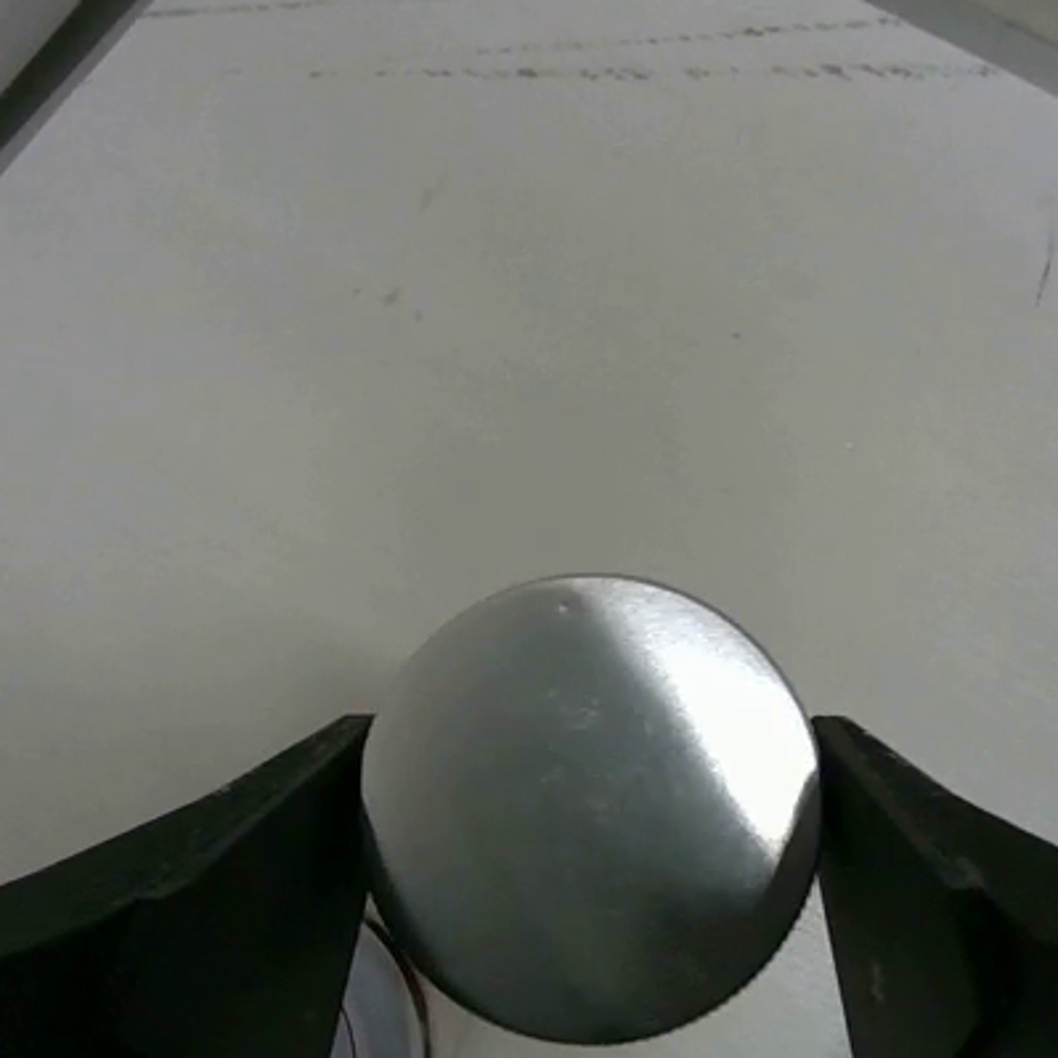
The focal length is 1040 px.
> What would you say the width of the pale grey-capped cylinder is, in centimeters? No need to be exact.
5 cm.
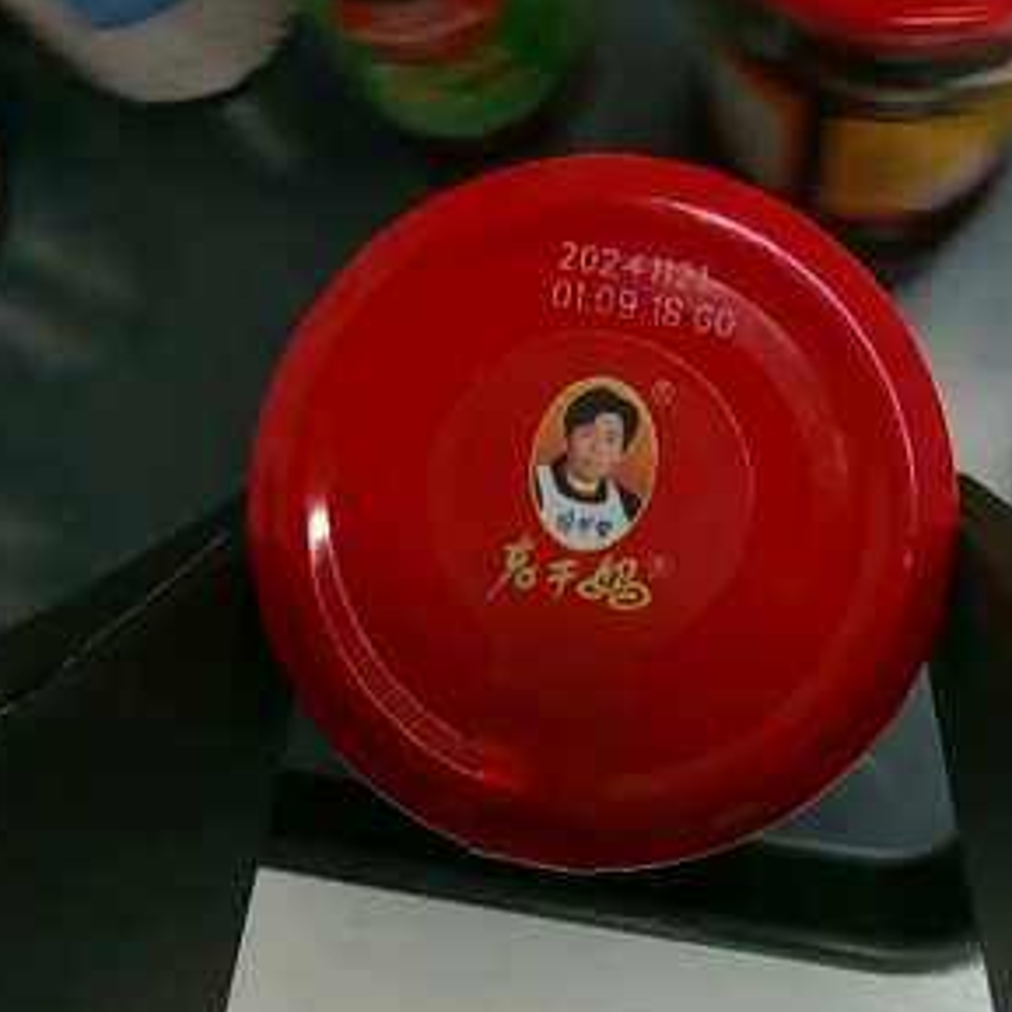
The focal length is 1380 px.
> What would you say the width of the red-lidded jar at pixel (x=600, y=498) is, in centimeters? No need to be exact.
6 cm.
